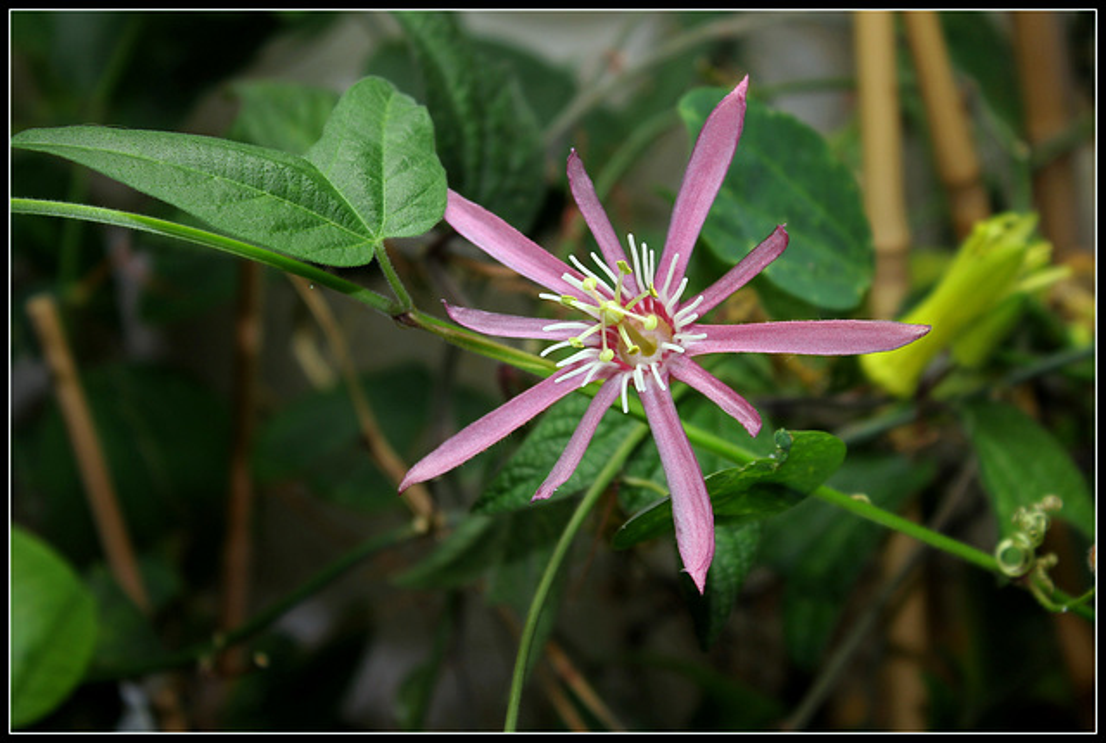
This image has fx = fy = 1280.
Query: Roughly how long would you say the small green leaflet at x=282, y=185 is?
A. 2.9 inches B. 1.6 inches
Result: A.
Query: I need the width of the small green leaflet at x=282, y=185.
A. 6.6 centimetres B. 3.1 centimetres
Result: B.
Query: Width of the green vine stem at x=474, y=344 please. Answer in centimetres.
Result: 0.3 centimetres
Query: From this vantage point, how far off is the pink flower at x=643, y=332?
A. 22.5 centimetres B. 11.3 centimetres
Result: A.
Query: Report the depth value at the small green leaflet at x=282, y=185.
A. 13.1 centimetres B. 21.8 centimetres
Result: B.
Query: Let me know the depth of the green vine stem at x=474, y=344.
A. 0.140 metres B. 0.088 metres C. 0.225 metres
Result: C.
